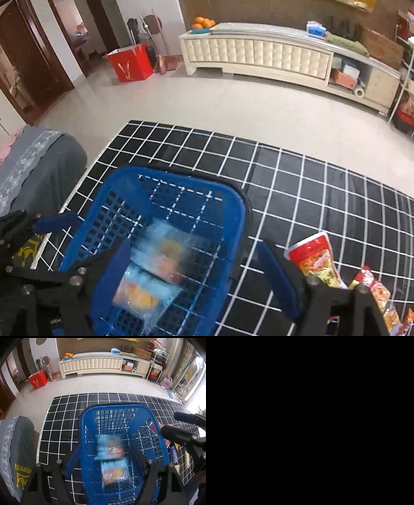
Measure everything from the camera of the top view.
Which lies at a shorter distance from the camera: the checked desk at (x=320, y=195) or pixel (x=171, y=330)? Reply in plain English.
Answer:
Looking at the checked desk at (x=320, y=195) and pixel (x=171, y=330), the camera sits closer to pixel (x=171, y=330).
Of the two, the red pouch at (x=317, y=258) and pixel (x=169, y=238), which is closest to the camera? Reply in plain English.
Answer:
When the red pouch at (x=317, y=258) and pixel (x=169, y=238) are compared by distance to the camera, the closer is the red pouch at (x=317, y=258).
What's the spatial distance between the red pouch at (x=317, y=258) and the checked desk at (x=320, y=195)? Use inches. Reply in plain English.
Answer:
Taking depth into account, the red pouch at (x=317, y=258) and the checked desk at (x=320, y=195) are 4.8 in apart.
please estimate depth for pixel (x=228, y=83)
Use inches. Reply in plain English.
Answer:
The distance from the camera to pixel (x=228, y=83) is 55.2 in.
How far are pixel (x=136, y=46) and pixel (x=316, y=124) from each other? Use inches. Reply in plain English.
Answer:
Pixel (x=316, y=124) lies at a distance from pixel (x=136, y=46) of about 62.1 in.
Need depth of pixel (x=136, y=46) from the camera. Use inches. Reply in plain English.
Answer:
The image puts pixel (x=136, y=46) at a depth of 56.1 in.
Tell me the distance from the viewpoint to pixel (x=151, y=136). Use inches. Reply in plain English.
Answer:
The distance from the camera to pixel (x=151, y=136) is 18.1 in.
